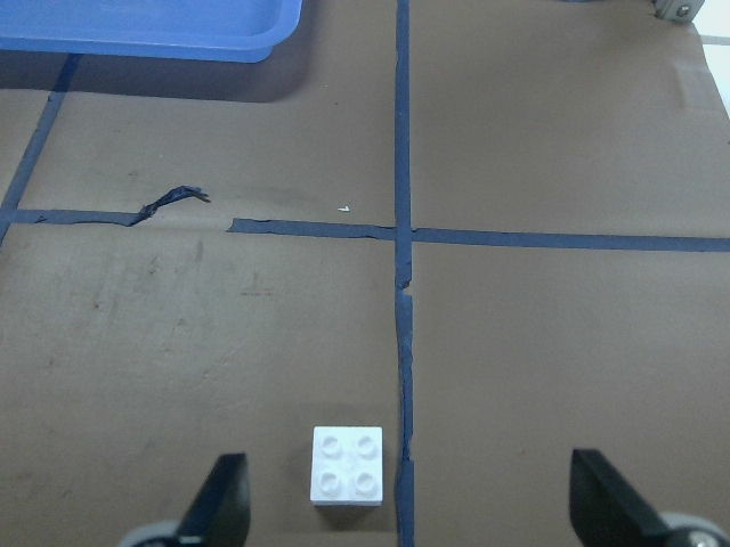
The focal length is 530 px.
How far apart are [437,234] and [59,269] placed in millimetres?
221

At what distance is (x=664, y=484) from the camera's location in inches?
10.13

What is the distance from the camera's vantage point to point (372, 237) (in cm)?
32.1

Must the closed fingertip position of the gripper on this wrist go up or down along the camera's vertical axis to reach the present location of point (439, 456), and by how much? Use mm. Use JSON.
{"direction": "down", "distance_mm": 32}

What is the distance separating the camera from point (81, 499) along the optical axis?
0.244 metres

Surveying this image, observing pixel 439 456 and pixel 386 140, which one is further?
pixel 386 140

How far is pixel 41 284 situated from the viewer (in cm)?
29.7

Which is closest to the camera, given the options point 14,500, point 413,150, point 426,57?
point 14,500

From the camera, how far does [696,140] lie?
370mm

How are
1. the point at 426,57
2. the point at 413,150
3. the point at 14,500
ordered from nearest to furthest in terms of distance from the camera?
the point at 14,500, the point at 413,150, the point at 426,57

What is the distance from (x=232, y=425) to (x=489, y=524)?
0.436 ft

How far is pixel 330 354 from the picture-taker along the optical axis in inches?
11.17

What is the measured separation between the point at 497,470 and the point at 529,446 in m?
0.021

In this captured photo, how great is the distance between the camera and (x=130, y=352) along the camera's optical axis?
28.0 cm

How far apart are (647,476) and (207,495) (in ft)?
0.746

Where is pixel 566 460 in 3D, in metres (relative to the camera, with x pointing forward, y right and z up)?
(0.262, 0.097, -0.095)

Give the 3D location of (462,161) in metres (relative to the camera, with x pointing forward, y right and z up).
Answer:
(0.353, 0.061, 0.073)

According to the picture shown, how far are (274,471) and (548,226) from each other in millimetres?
215

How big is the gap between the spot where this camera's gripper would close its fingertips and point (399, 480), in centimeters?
10.2

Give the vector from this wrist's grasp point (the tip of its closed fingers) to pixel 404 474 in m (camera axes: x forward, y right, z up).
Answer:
(0.095, 0.005, -0.039)

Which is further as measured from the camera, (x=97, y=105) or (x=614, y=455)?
(x=97, y=105)

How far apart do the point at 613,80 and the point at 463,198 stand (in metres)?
0.168

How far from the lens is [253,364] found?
0.280m

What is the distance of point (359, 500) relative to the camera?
228 millimetres

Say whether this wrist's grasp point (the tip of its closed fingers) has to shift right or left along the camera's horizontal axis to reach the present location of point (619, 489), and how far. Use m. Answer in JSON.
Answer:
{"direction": "right", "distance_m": 0.047}

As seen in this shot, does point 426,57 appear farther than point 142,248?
Yes

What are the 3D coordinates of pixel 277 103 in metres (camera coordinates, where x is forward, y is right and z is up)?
(0.372, -0.066, 0.118)
